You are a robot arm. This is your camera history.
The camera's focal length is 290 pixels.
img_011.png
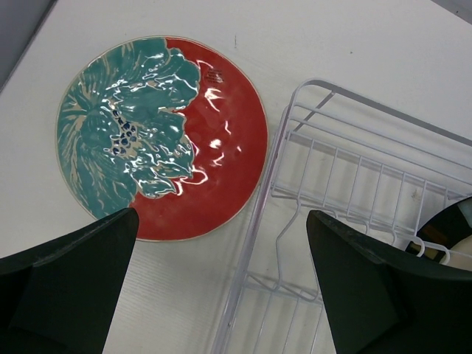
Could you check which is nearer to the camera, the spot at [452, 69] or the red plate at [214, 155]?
The red plate at [214, 155].
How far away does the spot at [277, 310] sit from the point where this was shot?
About 0.320 m.
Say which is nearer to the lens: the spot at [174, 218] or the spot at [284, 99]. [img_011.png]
The spot at [174, 218].
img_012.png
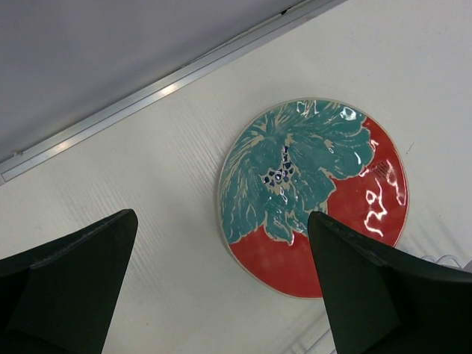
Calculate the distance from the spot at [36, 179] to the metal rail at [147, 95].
About 0.141 m.
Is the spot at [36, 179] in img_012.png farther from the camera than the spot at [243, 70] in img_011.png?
No.
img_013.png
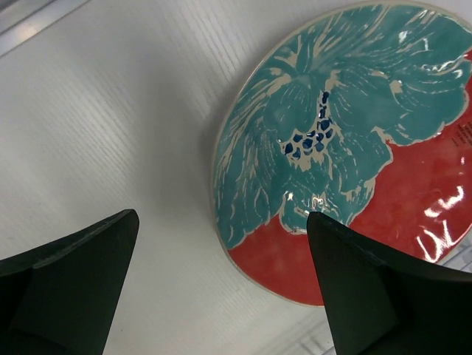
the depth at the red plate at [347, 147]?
About 0.201 m.
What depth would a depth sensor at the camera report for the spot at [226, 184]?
About 0.186 m.
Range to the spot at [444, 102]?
About 0.193 m.
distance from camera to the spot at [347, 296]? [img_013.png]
About 0.098 m.
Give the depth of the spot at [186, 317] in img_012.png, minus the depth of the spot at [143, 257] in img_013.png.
0.093 m.
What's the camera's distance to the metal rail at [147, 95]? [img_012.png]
About 0.314 m.
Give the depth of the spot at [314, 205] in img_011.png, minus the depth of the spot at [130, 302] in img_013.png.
0.111 m.
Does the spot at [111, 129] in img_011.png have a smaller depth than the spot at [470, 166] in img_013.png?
No.
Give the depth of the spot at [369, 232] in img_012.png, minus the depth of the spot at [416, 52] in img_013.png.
0.147 m.
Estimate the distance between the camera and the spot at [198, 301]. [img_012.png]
About 0.310 m.
